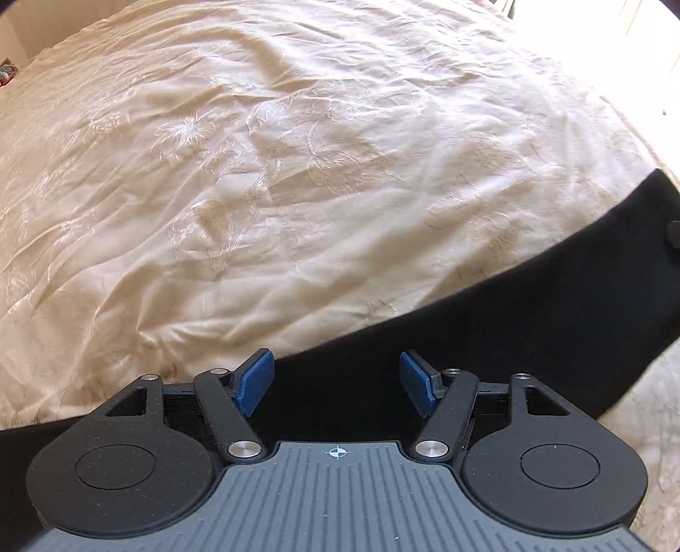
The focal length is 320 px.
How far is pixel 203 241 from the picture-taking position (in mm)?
190

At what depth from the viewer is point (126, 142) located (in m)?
0.236

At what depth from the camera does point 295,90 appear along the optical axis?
0.253 meters

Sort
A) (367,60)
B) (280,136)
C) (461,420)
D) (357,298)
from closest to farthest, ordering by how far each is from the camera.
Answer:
(461,420) → (357,298) → (280,136) → (367,60)

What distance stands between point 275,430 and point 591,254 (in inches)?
9.77

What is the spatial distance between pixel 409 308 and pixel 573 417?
0.118 metres

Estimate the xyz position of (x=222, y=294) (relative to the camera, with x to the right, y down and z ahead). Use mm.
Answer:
(-71, 7, 182)

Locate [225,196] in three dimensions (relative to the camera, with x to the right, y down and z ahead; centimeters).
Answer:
(-8.0, -6.1, 20.5)

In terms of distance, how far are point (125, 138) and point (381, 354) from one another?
311 mm

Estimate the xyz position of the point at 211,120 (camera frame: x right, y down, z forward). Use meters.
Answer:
(-0.116, -0.149, 0.241)

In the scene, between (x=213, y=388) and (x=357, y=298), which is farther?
(x=357, y=298)

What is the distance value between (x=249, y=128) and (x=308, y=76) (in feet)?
0.302

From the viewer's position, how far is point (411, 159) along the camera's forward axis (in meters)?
0.210

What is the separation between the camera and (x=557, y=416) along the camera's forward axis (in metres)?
0.064

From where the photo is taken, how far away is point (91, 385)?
159 millimetres

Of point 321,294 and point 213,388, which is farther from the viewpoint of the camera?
point 321,294

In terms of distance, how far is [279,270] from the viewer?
0.188 meters

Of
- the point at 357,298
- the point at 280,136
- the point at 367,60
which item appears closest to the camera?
the point at 357,298

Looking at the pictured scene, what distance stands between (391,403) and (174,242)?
0.165 metres

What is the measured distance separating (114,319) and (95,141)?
0.744 ft

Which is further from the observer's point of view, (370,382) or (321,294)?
(321,294)

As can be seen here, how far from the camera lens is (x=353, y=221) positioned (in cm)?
19.7

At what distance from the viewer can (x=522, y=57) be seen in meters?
0.318
